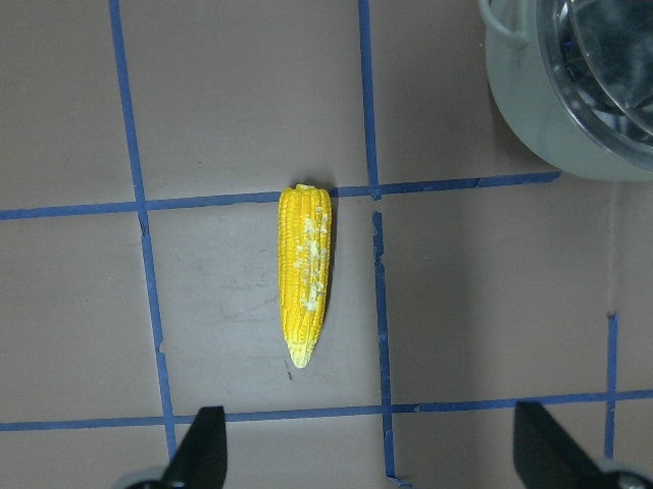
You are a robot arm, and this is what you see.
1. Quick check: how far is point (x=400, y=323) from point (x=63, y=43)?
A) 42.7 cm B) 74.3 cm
A) 42.7 cm
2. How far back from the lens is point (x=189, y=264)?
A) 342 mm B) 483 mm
B) 483 mm
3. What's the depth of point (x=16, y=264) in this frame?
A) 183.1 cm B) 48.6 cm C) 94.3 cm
B) 48.6 cm
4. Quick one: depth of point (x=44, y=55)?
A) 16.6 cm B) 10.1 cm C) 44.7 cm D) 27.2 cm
C) 44.7 cm
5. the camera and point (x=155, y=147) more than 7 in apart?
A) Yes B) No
A) Yes
